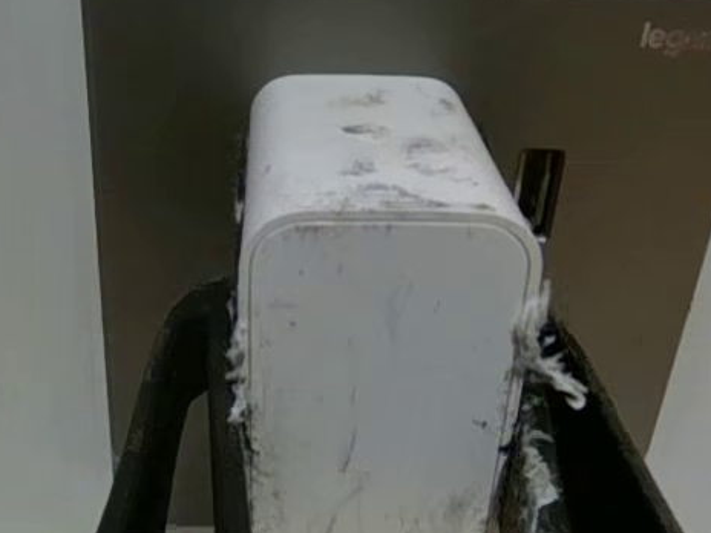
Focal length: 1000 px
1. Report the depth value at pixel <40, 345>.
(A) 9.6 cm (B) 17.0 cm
(B) 17.0 cm
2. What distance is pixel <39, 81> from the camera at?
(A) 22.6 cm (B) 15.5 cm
(B) 15.5 cm
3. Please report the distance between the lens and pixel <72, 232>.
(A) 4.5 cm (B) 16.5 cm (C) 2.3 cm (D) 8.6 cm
(B) 16.5 cm
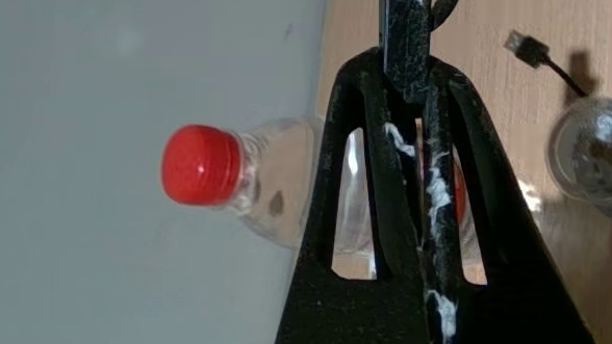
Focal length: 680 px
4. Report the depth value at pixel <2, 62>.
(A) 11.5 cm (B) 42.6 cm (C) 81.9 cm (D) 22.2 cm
(B) 42.6 cm
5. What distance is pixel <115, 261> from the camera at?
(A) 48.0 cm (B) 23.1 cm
(A) 48.0 cm
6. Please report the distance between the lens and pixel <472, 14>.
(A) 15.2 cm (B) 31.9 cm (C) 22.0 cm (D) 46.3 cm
(D) 46.3 cm
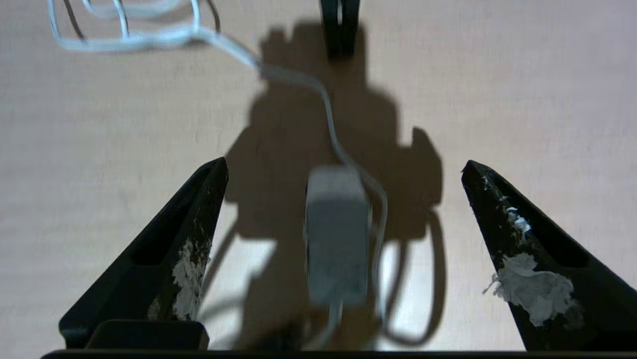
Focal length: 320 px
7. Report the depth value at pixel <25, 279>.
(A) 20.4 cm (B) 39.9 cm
(A) 20.4 cm
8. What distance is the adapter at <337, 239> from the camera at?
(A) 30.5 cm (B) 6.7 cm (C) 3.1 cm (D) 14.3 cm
(D) 14.3 cm
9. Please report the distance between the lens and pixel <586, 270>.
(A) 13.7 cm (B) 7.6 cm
(B) 7.6 cm
